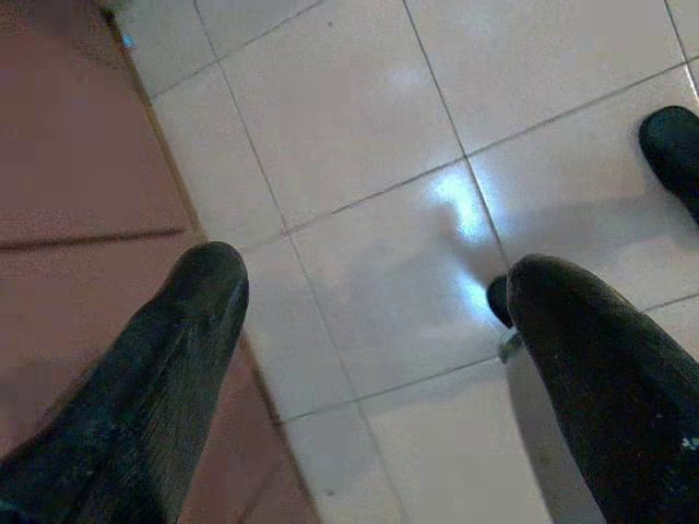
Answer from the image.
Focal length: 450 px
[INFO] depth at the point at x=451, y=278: 65cm
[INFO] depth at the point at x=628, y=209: 58cm
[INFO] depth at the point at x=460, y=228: 64cm
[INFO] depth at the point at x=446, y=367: 66cm
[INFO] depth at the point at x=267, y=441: 68cm
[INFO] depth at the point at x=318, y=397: 72cm
